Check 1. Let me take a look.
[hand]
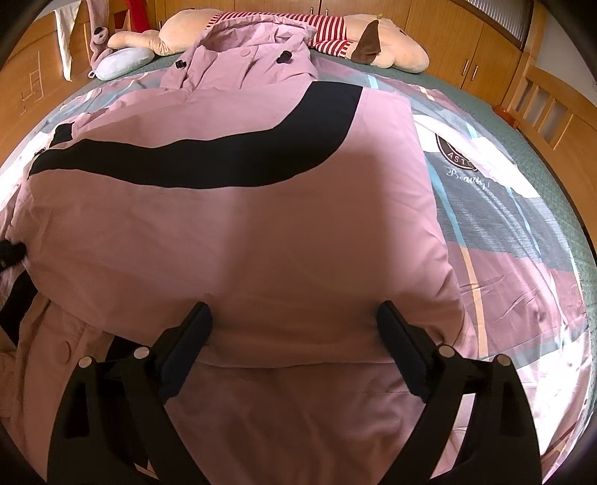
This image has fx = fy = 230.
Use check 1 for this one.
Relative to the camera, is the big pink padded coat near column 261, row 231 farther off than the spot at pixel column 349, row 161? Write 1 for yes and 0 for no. 0
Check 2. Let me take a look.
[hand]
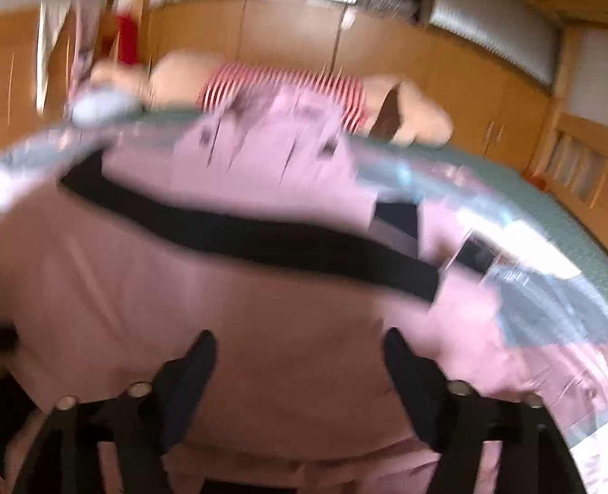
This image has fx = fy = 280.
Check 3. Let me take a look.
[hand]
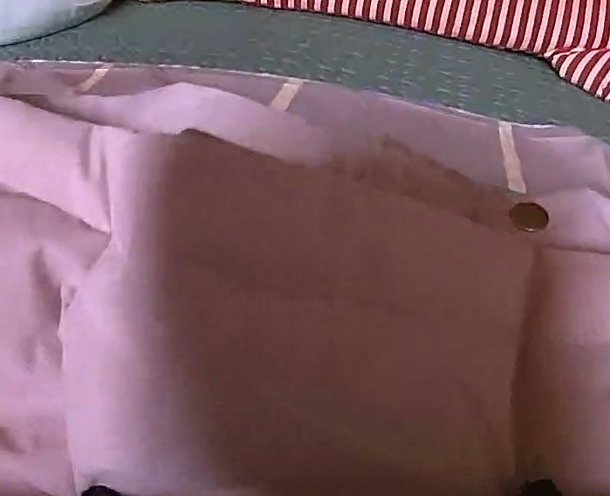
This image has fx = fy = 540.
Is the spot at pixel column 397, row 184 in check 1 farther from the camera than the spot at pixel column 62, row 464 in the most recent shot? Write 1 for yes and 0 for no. 1
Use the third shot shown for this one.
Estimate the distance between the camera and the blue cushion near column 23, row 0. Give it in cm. 60.0cm
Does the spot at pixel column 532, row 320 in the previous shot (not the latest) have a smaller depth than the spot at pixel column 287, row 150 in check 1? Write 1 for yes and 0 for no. 0
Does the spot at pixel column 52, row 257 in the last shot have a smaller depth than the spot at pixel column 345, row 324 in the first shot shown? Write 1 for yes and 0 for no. 0
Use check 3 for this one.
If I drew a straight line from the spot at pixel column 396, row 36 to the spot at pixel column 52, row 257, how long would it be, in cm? 63.5cm
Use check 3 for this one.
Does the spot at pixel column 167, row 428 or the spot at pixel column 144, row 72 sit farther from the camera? The spot at pixel column 144, row 72
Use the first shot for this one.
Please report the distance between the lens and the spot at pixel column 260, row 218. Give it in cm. 13.3cm
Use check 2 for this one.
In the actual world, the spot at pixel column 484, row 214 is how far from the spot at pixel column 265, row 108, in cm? 47.8cm
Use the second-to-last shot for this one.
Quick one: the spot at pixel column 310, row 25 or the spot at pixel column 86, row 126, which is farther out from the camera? The spot at pixel column 310, row 25
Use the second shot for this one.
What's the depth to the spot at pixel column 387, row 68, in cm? 95.0cm
